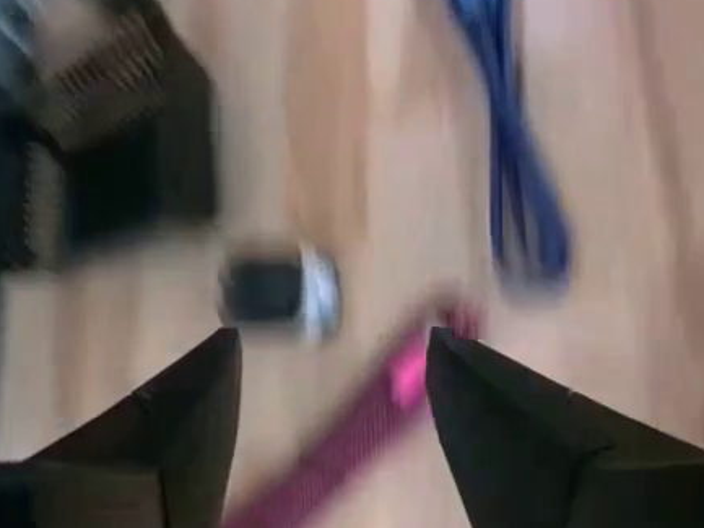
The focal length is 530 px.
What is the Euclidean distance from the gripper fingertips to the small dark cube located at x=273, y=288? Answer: 3.1 inches in a straight line.
